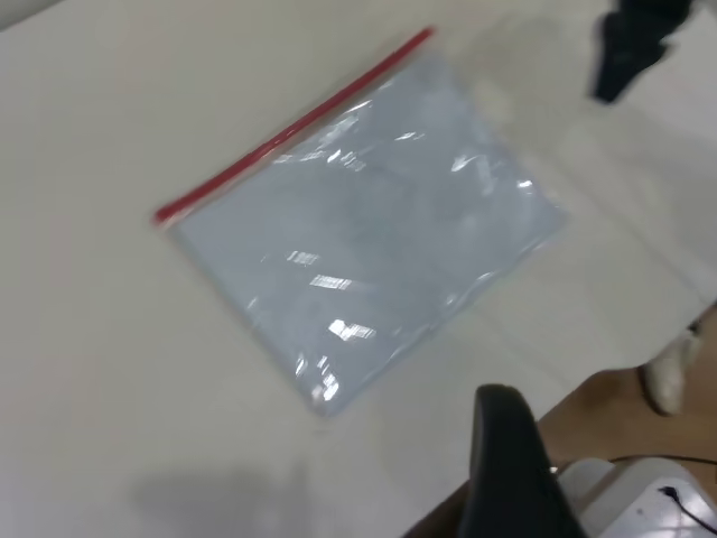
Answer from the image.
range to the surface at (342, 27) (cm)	69.5
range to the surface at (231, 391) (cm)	58.3
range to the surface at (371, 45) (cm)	69.6
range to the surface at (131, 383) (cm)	57.0
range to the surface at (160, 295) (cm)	59.3
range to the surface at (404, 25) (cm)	70.9
